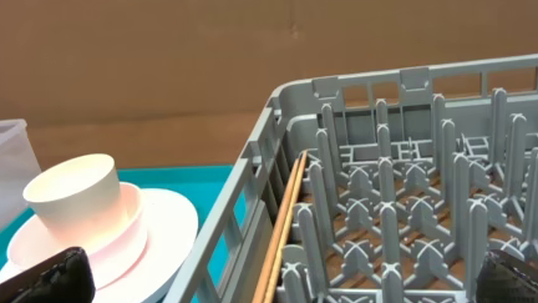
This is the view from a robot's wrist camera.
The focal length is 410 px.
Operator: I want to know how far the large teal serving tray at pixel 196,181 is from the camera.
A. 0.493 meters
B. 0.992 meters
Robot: A
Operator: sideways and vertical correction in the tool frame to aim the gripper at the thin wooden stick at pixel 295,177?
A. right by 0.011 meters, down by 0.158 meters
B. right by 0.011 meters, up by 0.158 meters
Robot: A
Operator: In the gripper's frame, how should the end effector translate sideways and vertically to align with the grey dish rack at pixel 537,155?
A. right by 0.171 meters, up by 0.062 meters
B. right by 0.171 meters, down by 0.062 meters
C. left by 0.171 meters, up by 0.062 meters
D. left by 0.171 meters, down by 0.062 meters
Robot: B
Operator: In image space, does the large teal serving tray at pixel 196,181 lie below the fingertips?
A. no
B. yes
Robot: A
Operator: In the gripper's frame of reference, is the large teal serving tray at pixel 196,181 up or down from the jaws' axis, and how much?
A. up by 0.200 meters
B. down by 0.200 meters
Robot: B
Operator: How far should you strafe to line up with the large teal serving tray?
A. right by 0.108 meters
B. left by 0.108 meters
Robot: B
